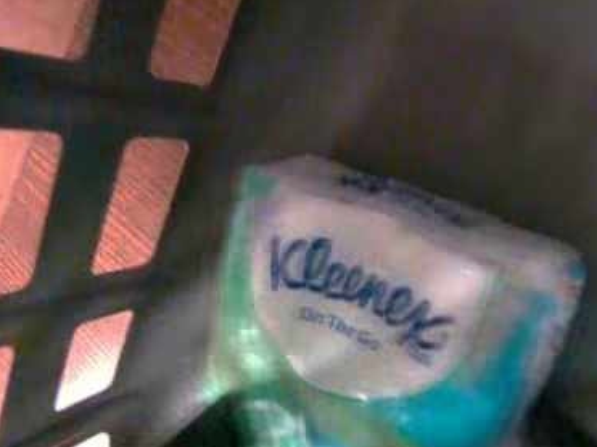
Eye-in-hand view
The surface at <264, 232> is at a depth of 9.0 centimetres.
The camera is separated from the surface at <522, 341> by 7.7 centimetres.
In the real scene, the surface at <264, 232> and the surface at <292, 217> are separated by 0.5 centimetres, point to point.
Measured from the camera, the surface at <290, 386> is 8.6 centimetres away.
The distance from the surface at <290, 386> to the surface at <544, 201> is 5.5 centimetres.
From the lens, the surface at <292, 217> is about 8.8 centimetres away.
Measured from the camera, the surface at <496, 391> is 7.8 centimetres away.
